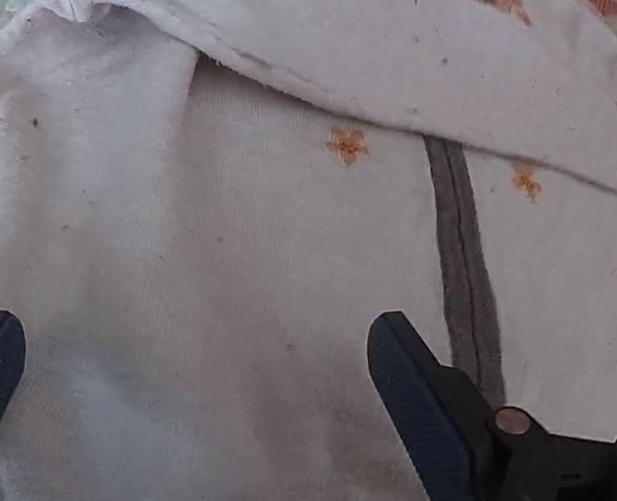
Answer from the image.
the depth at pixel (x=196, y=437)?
roughly 12.3 cm

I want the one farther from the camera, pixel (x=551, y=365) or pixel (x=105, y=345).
pixel (x=551, y=365)

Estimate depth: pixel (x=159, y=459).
roughly 11.7 cm

